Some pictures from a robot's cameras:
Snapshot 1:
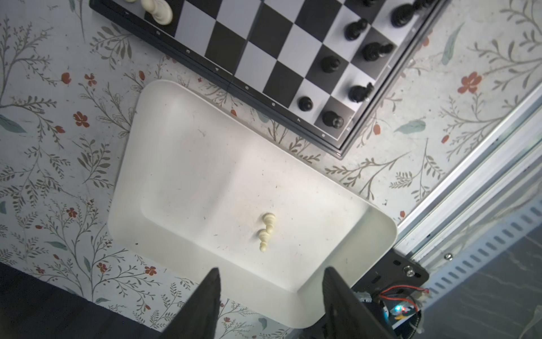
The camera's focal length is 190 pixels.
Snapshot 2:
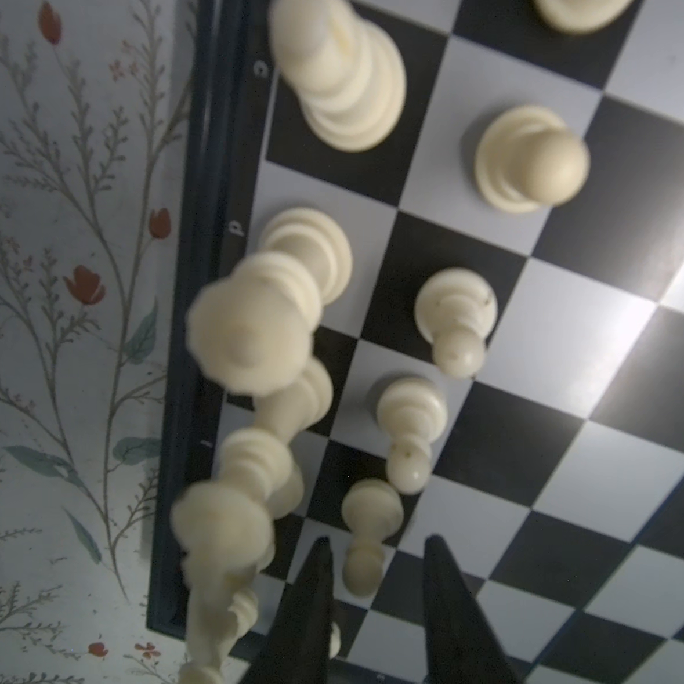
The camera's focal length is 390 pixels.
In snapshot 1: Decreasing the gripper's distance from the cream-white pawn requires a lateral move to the left.
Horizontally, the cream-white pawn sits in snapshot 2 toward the right.
